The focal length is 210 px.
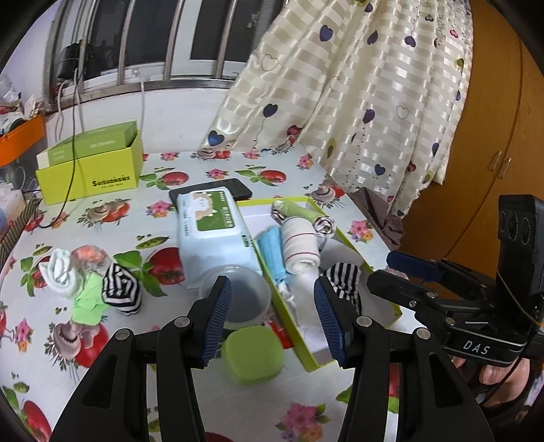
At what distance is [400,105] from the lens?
0.54m

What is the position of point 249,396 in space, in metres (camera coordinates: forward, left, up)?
(0.161, 0.022, -0.171)

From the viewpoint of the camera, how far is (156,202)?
360 millimetres

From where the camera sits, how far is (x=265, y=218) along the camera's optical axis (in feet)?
1.25

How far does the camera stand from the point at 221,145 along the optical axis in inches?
21.77

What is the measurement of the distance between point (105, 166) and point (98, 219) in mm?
114

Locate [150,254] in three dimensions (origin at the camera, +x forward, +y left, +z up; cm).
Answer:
(27.0, 17.6, -3.8)

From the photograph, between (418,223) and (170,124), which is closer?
(170,124)

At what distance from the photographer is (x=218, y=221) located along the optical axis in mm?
256

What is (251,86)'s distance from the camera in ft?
1.50

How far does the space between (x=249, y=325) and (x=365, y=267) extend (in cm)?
20.6

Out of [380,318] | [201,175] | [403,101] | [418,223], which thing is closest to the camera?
[380,318]

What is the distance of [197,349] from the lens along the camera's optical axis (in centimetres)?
6.6

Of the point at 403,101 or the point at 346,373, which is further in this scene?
the point at 403,101

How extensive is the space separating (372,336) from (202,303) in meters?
0.08

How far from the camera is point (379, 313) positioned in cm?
25.7

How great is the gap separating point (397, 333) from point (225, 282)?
0.09 metres

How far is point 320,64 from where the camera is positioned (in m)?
0.41

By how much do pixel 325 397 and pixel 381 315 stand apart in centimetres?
14.6

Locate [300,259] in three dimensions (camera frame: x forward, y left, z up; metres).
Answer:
(0.243, -0.036, -0.036)

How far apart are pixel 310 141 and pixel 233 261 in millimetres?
536

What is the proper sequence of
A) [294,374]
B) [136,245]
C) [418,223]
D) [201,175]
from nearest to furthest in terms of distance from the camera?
[294,374] → [136,245] → [201,175] → [418,223]
